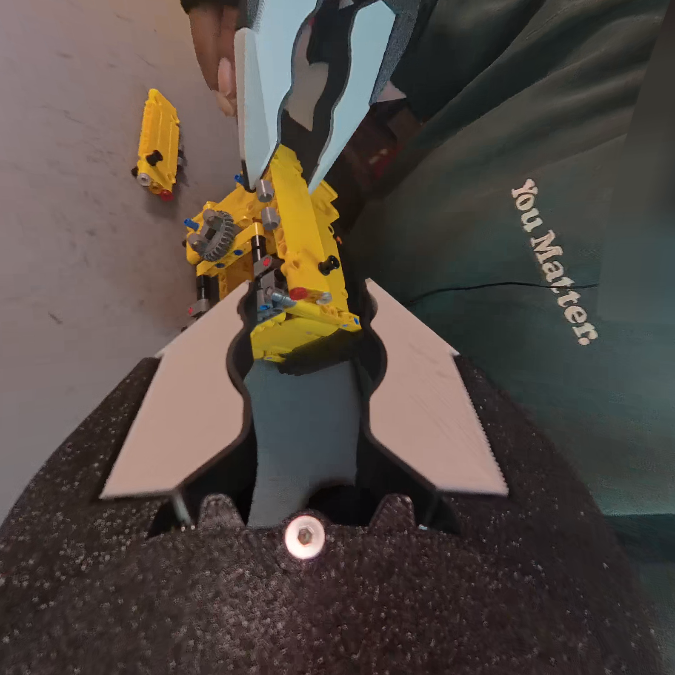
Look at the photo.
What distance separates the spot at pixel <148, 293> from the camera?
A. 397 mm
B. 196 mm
B
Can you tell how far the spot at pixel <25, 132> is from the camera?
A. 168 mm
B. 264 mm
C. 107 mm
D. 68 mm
A
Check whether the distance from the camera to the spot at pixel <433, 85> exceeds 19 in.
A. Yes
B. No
B
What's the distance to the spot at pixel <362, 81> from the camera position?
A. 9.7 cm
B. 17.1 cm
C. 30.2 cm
B
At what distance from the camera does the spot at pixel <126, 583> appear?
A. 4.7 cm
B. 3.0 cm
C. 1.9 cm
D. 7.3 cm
A
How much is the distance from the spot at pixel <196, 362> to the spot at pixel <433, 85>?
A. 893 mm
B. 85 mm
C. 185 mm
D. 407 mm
D
